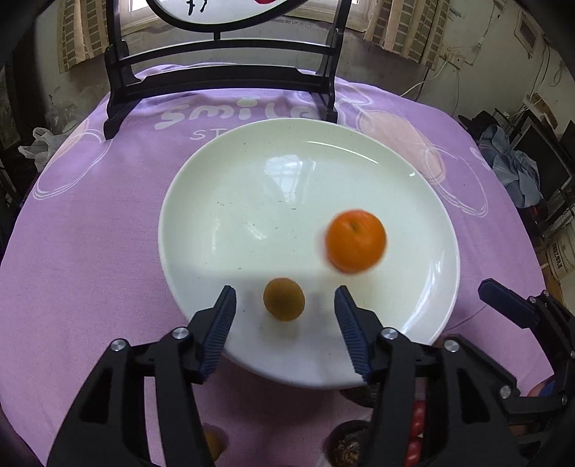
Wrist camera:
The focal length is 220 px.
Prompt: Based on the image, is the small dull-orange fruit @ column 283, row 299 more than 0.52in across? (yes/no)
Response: yes

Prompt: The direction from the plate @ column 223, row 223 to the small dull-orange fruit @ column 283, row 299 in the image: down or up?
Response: down

